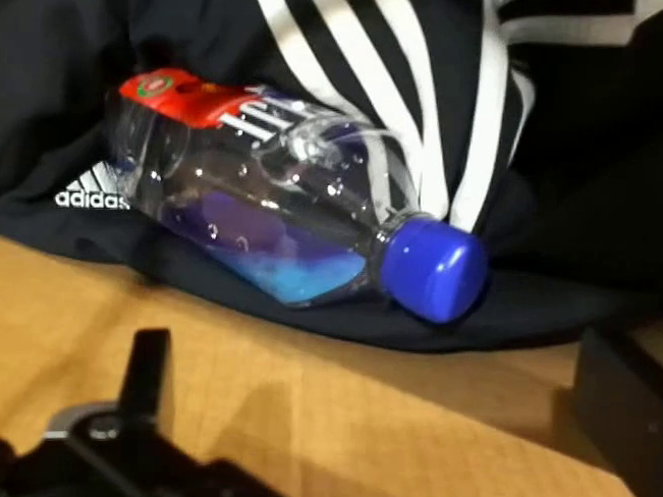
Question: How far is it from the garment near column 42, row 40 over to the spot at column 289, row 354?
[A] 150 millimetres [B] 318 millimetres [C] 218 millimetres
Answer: A

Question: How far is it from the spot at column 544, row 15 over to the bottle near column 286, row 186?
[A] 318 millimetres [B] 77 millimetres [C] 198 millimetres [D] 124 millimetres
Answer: D

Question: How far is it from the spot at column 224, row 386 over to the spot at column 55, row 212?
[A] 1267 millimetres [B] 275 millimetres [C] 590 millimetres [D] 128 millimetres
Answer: D

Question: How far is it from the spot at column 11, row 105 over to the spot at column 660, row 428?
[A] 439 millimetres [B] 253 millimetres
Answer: B

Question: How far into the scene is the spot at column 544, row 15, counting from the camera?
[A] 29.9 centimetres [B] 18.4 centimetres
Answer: A

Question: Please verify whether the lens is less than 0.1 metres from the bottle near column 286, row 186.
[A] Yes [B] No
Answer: B

